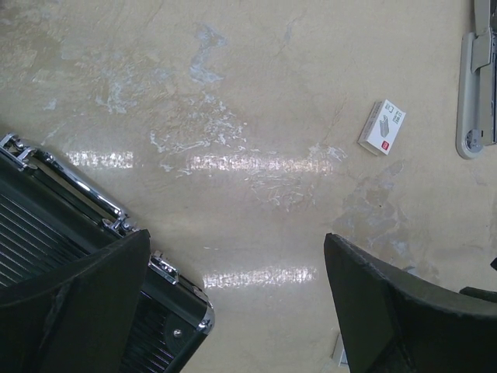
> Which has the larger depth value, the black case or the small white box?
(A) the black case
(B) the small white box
(B)
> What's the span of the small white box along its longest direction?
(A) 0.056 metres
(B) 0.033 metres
(A)
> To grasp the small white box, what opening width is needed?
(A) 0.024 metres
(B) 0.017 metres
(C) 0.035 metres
(C)
